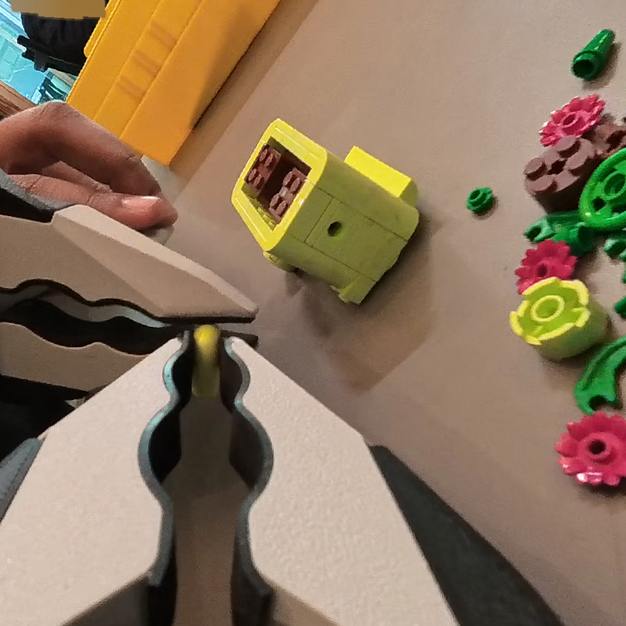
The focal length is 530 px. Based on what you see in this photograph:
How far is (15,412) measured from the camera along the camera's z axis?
0.250m

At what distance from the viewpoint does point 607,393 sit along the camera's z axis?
12.1cm

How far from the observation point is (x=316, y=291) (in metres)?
0.222

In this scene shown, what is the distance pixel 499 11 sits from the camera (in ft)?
0.743

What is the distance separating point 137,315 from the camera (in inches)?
6.79

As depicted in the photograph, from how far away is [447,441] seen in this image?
0.144 metres

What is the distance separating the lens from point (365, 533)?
0.076 metres

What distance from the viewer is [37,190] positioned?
0.606ft
